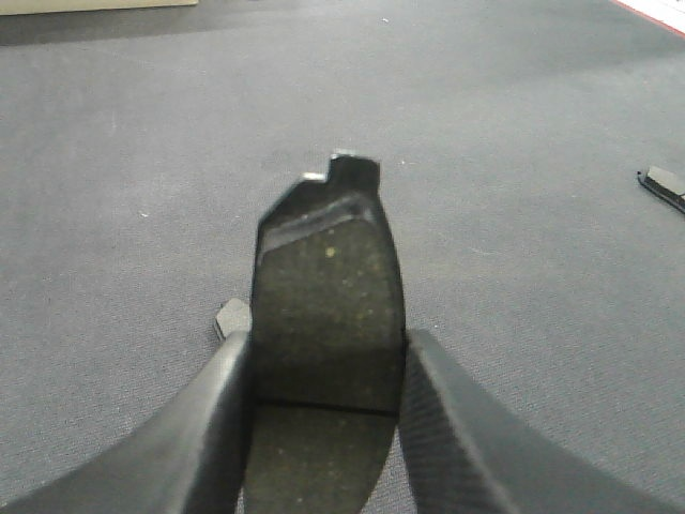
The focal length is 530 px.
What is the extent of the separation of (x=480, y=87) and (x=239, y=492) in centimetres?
70.5

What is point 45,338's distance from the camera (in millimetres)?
400

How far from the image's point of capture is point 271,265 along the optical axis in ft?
0.39

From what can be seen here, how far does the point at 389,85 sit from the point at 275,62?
17.1 centimetres

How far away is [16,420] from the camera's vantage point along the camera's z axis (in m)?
0.35

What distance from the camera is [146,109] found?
0.65m

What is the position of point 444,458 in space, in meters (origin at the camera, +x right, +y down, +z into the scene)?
(0.018, 0.035, 0.084)

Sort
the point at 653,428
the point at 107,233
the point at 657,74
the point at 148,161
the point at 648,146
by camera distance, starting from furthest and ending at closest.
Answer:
1. the point at 657,74
2. the point at 648,146
3. the point at 148,161
4. the point at 107,233
5. the point at 653,428

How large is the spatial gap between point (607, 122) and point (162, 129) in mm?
548

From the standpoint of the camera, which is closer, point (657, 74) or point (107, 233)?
point (107, 233)

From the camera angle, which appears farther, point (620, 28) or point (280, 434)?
point (620, 28)

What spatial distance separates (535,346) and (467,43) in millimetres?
583

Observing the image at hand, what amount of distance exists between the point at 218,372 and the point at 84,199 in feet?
1.56

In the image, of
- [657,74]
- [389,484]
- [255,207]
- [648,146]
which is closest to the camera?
[389,484]

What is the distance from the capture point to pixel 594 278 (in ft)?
1.53

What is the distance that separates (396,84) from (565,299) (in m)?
0.40

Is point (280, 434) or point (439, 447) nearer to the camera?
point (439, 447)

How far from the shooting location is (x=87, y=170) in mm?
558

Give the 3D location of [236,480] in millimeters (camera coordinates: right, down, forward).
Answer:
(-18, 48, 105)

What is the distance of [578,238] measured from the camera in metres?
0.50

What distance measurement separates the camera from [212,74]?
2.393 feet

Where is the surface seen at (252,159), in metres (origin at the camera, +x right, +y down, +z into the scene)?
(-0.084, -0.084, 0.581)

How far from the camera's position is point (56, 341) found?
1.310 ft
